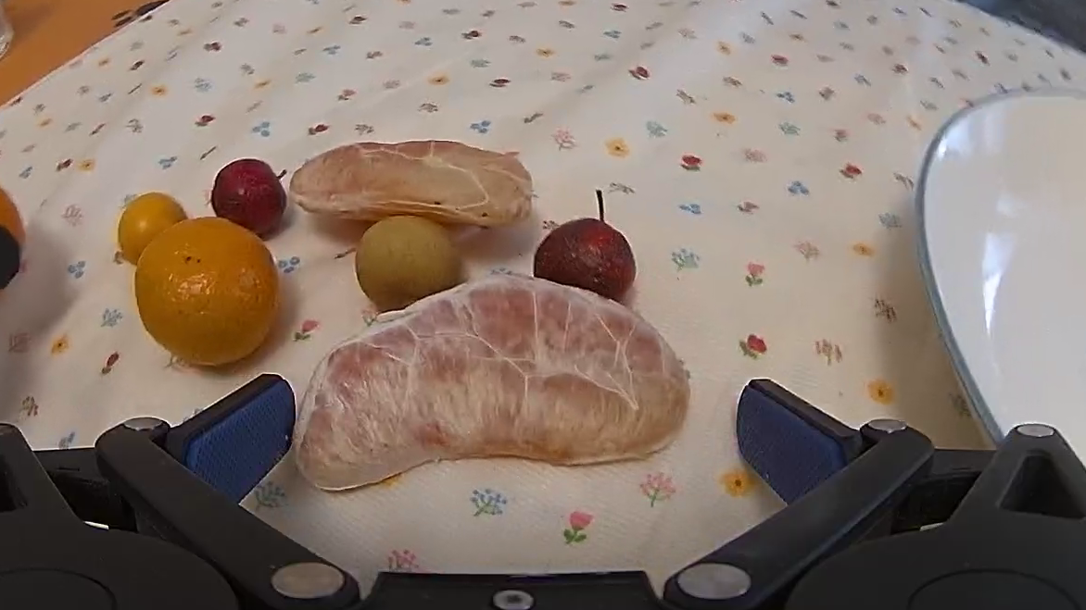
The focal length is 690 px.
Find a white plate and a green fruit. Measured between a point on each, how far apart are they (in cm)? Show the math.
White plate: at (1077, 226), depth ≈ 17.5 cm
Green fruit: at (408, 259), depth ≈ 17.4 cm
Difference in the image plane ≈ 21.5 cm
Depth difference = 17.5 - 17.4 = 0.1 cm
Straight-line distance = √(difference in the image plane² + depth difference²) = √(21.5² + 0.1²) = 21.5 cm
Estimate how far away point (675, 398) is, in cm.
14.6
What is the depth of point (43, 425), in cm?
15.6
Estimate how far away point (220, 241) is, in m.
0.167
